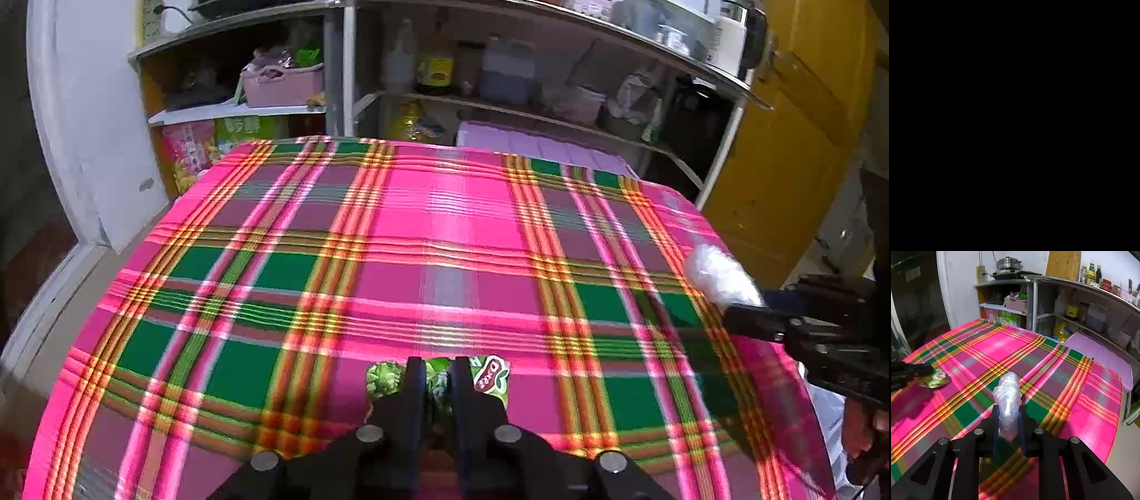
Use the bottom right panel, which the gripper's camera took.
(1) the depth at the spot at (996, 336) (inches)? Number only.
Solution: 13.5
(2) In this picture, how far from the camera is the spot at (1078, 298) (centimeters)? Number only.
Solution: 70.4
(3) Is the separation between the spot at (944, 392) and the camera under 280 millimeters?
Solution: yes
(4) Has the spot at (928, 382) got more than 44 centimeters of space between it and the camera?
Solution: no
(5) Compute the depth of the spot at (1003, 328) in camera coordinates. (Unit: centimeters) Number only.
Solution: 38.0
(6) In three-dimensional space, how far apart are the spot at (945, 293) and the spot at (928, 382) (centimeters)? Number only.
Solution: 121.8
